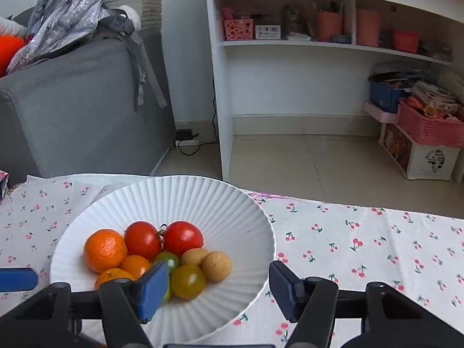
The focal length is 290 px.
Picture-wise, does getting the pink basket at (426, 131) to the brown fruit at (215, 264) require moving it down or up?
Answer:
down
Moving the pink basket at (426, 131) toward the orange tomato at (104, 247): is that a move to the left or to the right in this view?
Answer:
left
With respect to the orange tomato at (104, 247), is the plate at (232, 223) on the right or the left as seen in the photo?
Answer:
right
